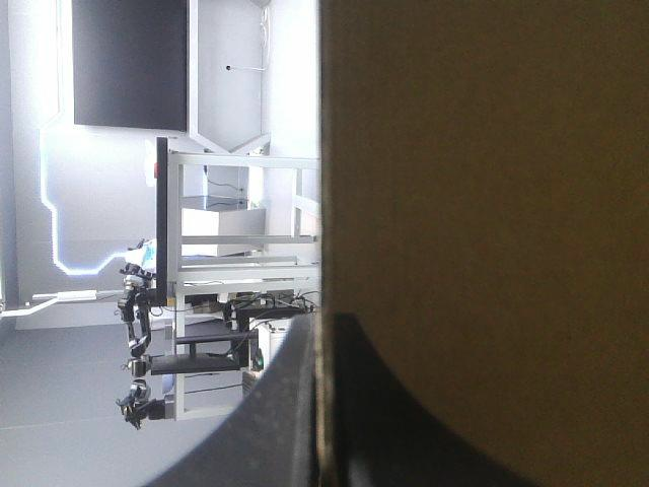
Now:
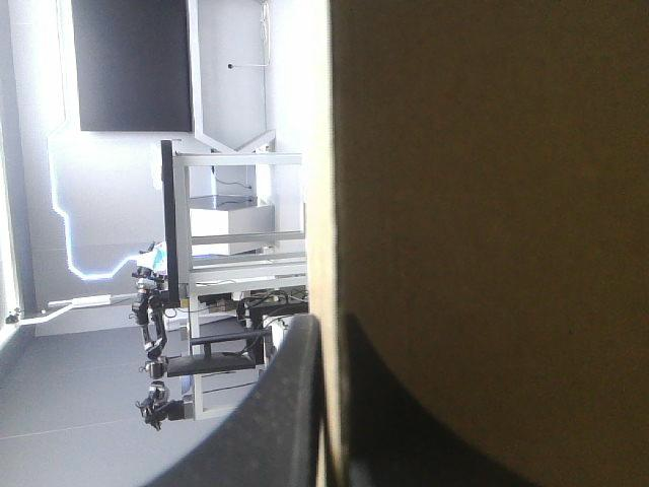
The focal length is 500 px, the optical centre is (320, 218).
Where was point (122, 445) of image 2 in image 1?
[100, 444]
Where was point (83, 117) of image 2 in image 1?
[77, 110]
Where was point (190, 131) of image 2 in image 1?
[184, 130]
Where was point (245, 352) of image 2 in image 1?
[230, 354]
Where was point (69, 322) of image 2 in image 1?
[52, 316]
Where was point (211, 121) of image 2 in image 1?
[206, 121]
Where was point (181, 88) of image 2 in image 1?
[177, 87]
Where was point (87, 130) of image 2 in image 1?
[80, 124]
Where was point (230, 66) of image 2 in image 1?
[228, 68]
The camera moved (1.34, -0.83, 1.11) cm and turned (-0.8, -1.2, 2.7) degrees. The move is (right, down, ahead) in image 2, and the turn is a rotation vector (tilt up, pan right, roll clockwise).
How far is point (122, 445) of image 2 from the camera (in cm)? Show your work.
Match in image 1: (100, 444)
Lens distortion: small
With the camera's turn undone = (100, 444) rotated by (0.8, 1.2, -2.7) degrees = (124, 443)
Parallax in x = 124 − 122 = 2 px, too small to triangulate
Depth by eye ≈ 334.6 cm
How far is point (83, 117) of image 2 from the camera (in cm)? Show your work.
Match in image 1: (77, 110)
Lens distortion: small
With the camera's turn undone = (77, 110) rotated by (0.8, 1.2, -2.7) degrees = (84, 115)
Parallax in y = 115 − 117 = -2 px, too small to triangulate
Depth by eye ≈ 486.2 cm
